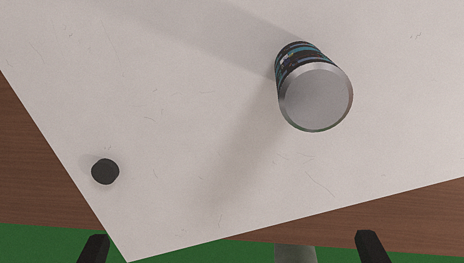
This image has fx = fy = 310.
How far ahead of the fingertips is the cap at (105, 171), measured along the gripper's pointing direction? The gripper's remaining advance to be level with the cap at (105, 171) is 8.7 inches.
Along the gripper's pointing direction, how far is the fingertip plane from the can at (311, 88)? Projected onto the approach axis, the distance from the fingertips to the can at (311, 88) comes to 4.7 inches.
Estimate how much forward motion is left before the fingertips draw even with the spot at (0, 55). Depth-wise, along the approach, the spot at (0, 55) lies in front of the fingers by 11.2 inches.
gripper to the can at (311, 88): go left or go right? To bring the tool in line with the can at (311, 88), nudge it right.
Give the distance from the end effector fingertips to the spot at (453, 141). Measured from the fingertips, the spot at (453, 141) is 13.8 inches away.
